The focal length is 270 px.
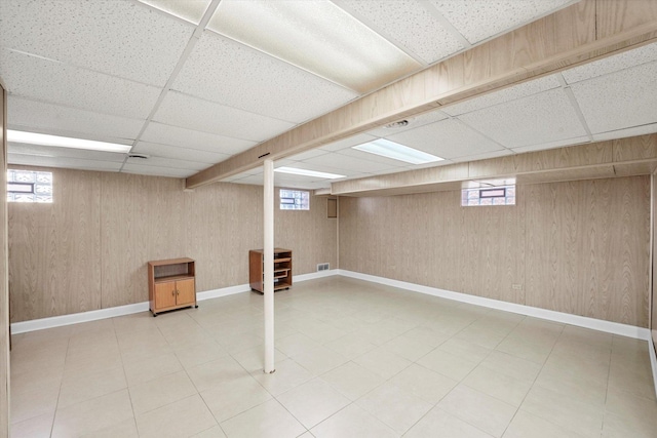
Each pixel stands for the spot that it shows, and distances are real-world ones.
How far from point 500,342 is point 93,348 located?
5.26 metres

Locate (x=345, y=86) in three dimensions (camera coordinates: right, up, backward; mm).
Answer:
(102, 797, -1653)

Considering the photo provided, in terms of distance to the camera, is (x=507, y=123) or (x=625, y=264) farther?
(x=625, y=264)

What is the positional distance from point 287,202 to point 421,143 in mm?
4667

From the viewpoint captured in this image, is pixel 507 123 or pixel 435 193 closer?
pixel 507 123

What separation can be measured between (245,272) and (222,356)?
297 cm

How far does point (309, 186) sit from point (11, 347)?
5.26 meters

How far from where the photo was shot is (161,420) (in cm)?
222

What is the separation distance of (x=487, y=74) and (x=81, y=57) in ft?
6.25

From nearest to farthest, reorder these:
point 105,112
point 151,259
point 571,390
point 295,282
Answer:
point 105,112, point 571,390, point 151,259, point 295,282

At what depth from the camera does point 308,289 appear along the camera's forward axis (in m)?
6.40

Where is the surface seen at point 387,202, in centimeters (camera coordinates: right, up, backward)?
(147, 41, -685)

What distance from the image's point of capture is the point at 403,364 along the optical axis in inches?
122

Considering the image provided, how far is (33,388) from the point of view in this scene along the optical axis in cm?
262

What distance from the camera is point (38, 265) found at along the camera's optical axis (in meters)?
4.02

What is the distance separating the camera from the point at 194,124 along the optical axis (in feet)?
7.61

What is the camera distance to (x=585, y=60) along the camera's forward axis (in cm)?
108

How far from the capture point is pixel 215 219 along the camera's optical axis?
18.8 ft

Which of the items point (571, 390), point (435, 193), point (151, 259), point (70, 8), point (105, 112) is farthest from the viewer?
point (435, 193)

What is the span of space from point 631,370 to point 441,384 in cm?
216

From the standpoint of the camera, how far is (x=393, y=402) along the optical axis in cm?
245

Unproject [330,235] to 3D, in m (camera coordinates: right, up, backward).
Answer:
(0.04, -0.47, -7.92)

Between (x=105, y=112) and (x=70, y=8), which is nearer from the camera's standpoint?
(x=70, y=8)
